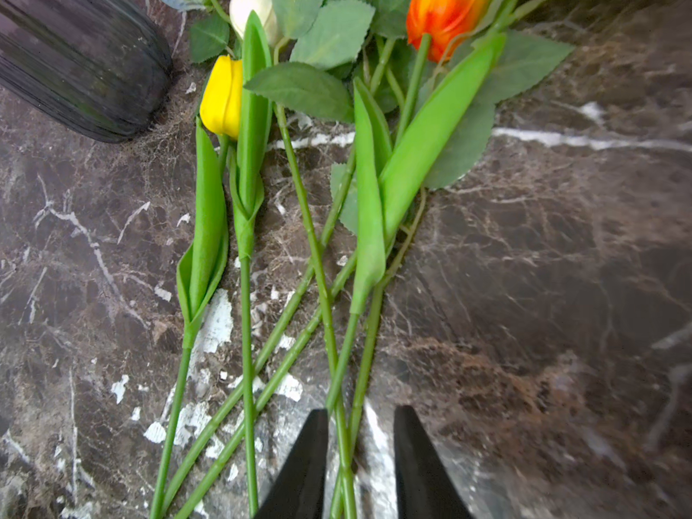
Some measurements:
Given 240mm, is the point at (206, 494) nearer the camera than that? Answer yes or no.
yes
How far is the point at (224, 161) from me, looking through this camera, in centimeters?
19.3cm
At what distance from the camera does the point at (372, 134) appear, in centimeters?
13.6cm
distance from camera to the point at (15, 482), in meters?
0.238m
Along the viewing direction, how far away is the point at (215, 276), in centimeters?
18.4cm
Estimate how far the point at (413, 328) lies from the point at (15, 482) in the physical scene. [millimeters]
338mm
